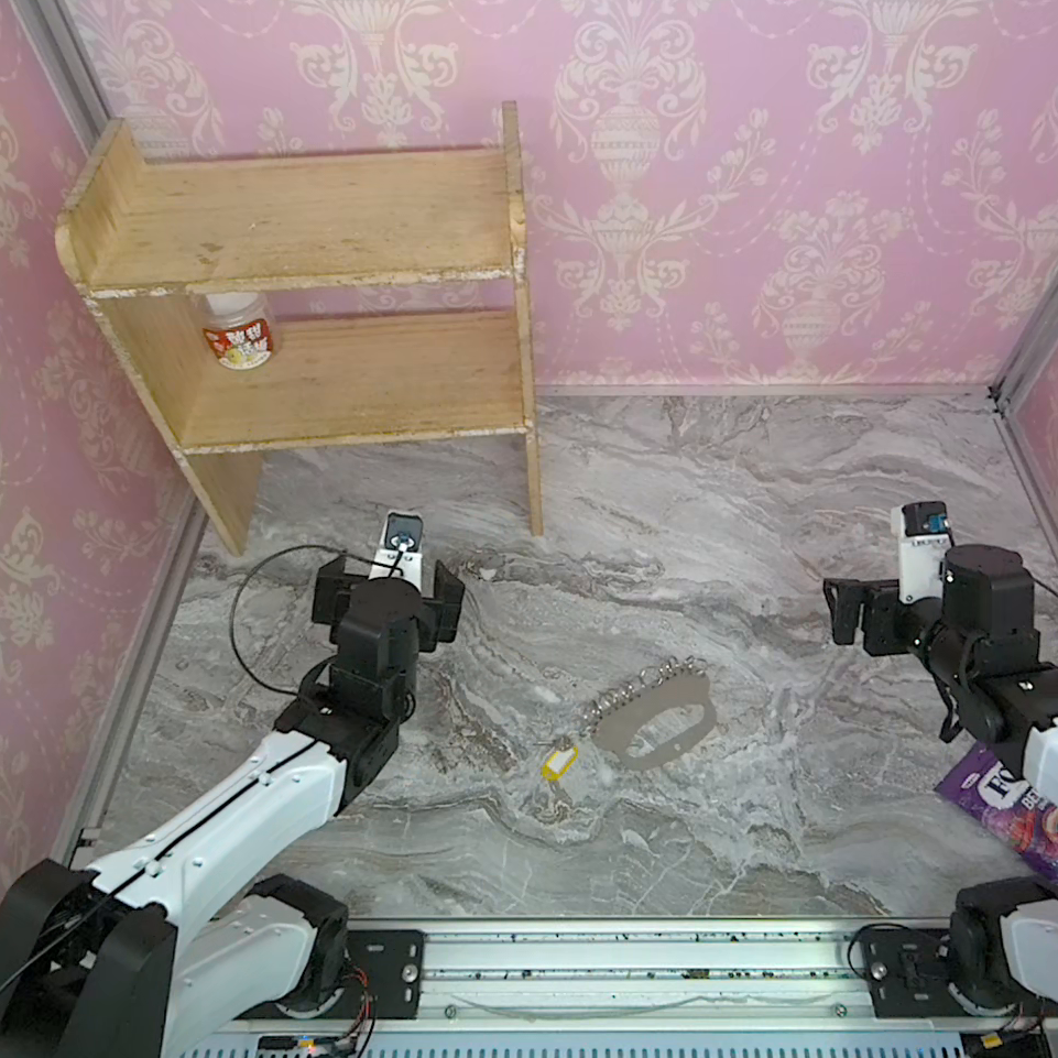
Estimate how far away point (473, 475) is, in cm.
113.6
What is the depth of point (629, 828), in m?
0.834
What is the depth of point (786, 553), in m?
1.053
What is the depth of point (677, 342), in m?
1.209
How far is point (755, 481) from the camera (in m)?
1.129
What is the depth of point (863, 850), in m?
0.818
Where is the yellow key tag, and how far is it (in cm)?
(556, 765), 87.3 cm
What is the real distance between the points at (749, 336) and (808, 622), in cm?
43.6
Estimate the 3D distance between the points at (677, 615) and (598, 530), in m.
0.159
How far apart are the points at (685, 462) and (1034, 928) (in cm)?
67.0
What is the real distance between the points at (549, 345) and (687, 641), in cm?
48.7
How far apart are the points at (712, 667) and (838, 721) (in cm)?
14.7
